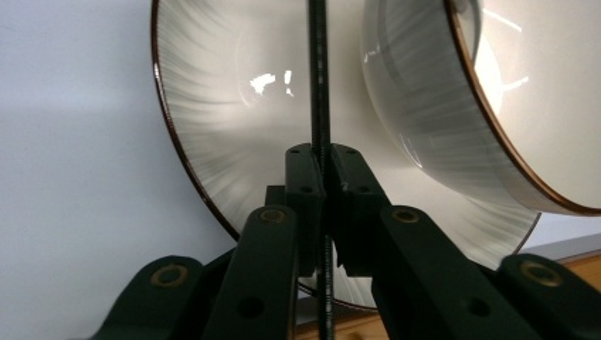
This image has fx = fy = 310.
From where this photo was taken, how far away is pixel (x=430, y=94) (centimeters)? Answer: About 7.7 cm
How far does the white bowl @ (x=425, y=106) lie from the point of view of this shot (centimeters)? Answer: About 8.0 cm
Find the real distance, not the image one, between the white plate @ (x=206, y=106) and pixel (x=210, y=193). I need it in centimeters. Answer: About 3.4 cm
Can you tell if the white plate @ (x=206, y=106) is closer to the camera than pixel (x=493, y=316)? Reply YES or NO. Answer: NO
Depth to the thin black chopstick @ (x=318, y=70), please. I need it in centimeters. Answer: About 9.5 cm
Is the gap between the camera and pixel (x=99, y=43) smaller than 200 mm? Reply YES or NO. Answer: YES
